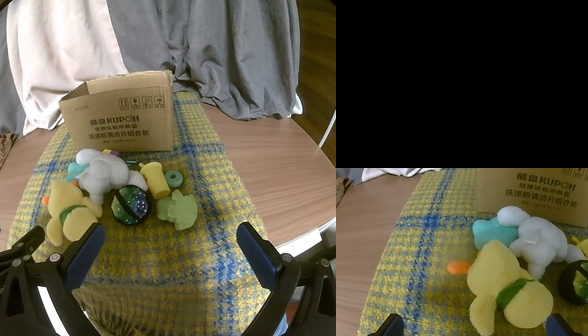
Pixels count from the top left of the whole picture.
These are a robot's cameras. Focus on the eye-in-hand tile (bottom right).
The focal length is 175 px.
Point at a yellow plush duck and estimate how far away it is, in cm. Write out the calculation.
Pixel: (505, 294)
Edge pixels: (470, 266), (529, 328)
Span in pixels = sqrt((529 - 470)**2 + (328 - 266)**2) = 86 px
True span ~ 9.7 cm
Depth = focal length * true span / span in pixels = 175 * 9.7 / 86 = 19.7 cm
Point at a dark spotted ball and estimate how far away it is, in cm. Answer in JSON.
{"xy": [580, 282], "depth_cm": 18.3}
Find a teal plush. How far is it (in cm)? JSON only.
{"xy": [494, 233], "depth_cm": 26.5}
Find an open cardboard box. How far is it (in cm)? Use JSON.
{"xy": [539, 183], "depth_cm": 25.1}
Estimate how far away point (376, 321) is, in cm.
20.8
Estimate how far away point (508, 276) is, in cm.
19.0
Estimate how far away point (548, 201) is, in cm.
27.5
